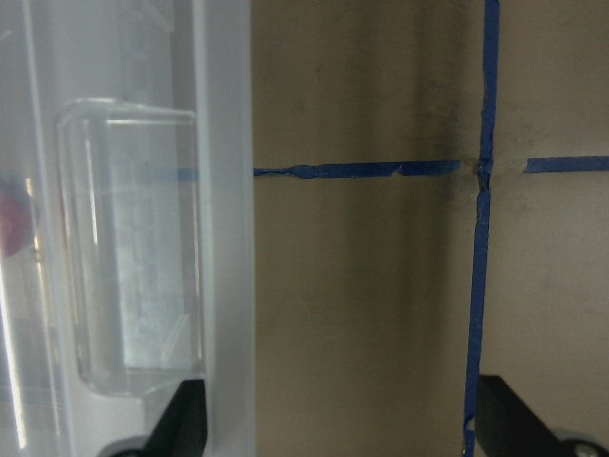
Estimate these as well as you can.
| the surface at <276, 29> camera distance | 0.29m |
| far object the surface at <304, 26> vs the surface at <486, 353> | the surface at <486, 353> |
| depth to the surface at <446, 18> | 0.29m |
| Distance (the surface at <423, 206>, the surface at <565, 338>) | 0.15m |
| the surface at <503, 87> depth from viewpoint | 0.29m |
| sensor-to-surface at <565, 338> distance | 0.33m |
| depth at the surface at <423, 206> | 0.31m |
